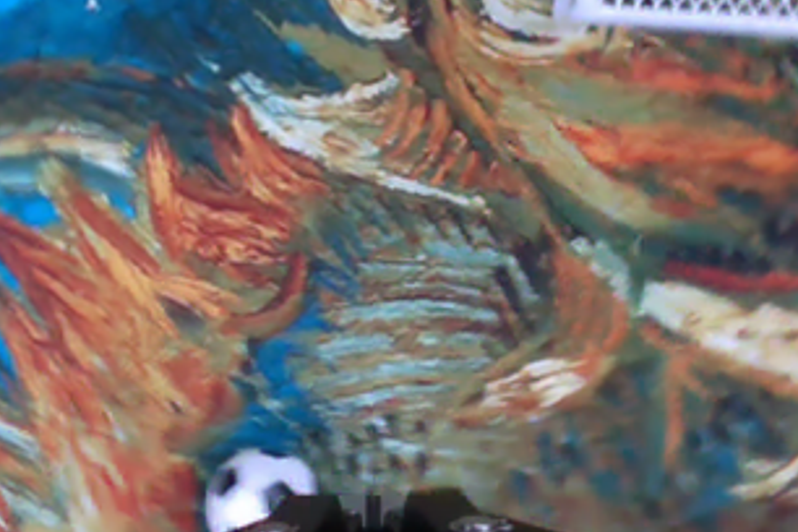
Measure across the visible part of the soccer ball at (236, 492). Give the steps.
Actual size ~ 3.3 cm
Edges: (203, 510), (298, 460)
Size in pixels = sqrt((298 - 203)**2 + (510 - 460)**2) = 107 px
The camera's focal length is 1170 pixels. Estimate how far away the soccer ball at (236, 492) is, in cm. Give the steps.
Distance = focal length * actual size / size in pixels = 1170 * 3.3 / 107 = 36.1 cm
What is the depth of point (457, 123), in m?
0.378
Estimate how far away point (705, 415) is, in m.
0.381
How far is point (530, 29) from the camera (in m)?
0.373
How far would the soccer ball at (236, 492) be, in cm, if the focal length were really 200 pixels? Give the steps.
Distance = focal length * actual size / size in pixels = 200 * 3.3 / 107 = 6.2 cm
